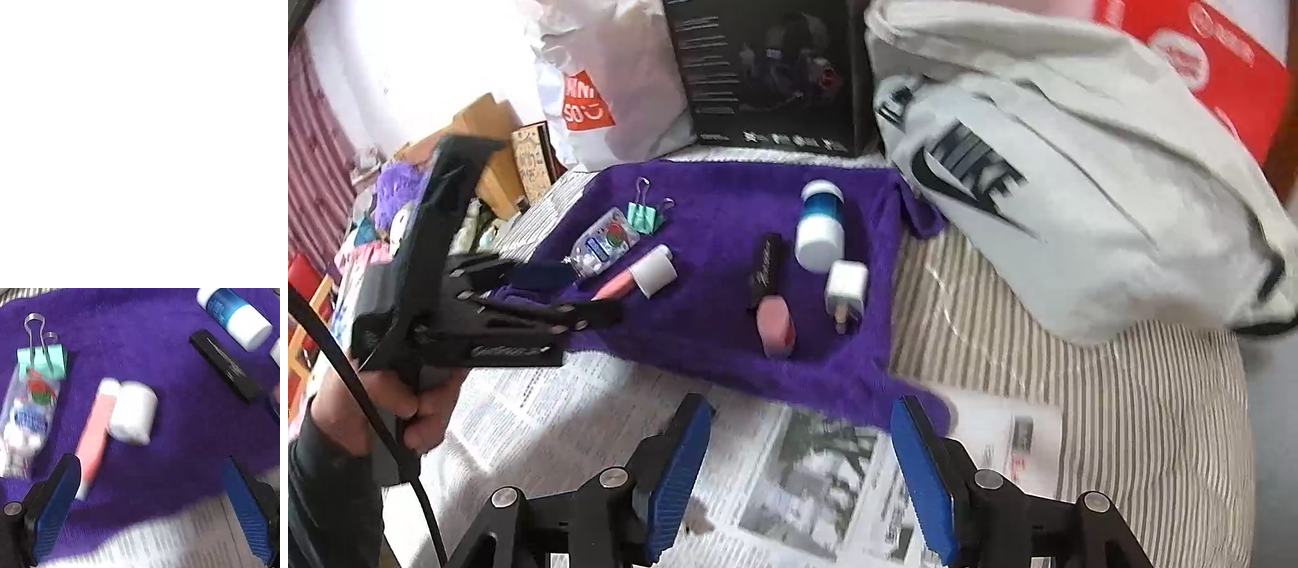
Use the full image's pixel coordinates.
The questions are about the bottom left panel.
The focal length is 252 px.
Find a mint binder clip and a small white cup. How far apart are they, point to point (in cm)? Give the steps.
Mint binder clip: at (41, 358), depth ≈ 19.2 cm
Small white cup: at (134, 412), depth ≈ 16.1 cm
Difference in the image plane ≈ 8.9 cm
Depth difference = 19.2 − 16.1 = 3.1 cm
Total distance = √(difference in the image plane² + depth difference²) = √(8.9² + 3.1²) = 9.4 cm
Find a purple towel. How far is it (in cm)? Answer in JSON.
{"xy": [140, 338], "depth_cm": 22.9}
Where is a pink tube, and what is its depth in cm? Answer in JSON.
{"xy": [95, 436], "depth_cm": 16.6}
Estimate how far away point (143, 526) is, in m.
0.152
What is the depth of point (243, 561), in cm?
13.9
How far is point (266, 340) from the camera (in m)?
0.239
